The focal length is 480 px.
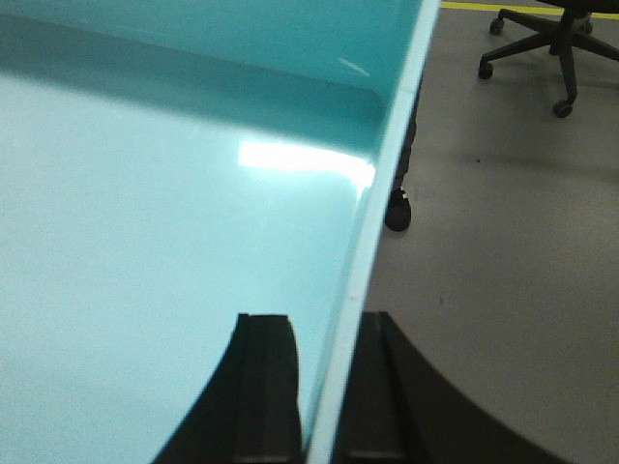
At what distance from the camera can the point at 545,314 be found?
129.7cm

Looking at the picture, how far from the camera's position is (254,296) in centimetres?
19.8

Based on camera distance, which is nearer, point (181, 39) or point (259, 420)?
point (259, 420)

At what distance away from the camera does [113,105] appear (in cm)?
21.3

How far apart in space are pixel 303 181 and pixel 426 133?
5.126 ft

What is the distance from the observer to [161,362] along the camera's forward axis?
0.624 ft

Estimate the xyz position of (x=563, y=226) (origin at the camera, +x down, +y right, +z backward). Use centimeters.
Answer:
(3.2, 76.4, -144.9)

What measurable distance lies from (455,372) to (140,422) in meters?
1.17

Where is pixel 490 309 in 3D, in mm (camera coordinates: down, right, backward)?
(254, 492, -1301)

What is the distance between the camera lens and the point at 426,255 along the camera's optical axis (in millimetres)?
1395

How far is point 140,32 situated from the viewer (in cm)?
22.0

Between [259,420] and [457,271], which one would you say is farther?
[457,271]

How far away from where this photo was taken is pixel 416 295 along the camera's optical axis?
1.33 m

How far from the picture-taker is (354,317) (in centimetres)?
10.1

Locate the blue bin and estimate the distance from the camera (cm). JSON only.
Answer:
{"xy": [174, 194], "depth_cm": 20.3}

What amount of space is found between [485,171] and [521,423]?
766mm

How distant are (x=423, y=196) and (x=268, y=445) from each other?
149.0cm

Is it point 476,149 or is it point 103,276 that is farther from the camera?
point 476,149
